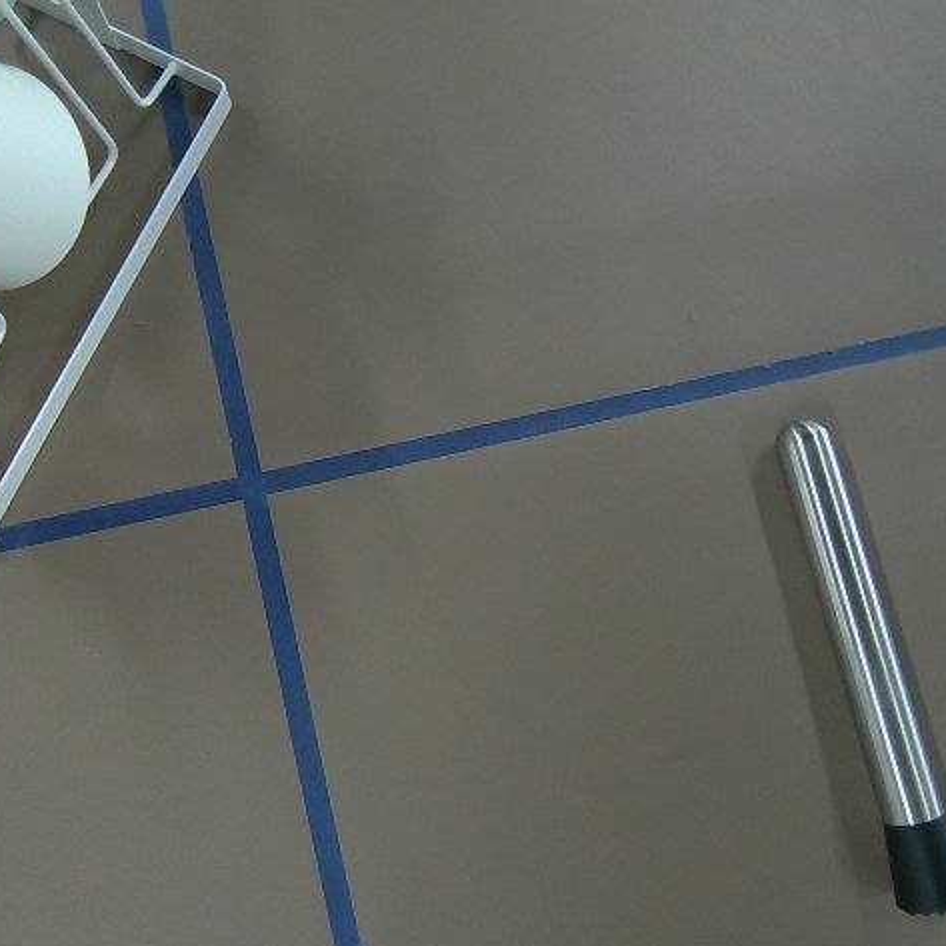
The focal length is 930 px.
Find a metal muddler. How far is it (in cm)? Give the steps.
Position in the image: (929, 871)
Endpoints: (793, 424), (940, 910)
Apparent size = sqrt((940 - 793)**2 + (910 - 424)**2) = 508 px
Physical size ~ 20.7 cm
Depth = focal length * physical size / apparent size = 930 * 20.7 / 508 = 37.9 cm
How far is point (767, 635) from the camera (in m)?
0.41
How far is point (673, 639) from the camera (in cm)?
40.0
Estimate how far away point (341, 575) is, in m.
0.39
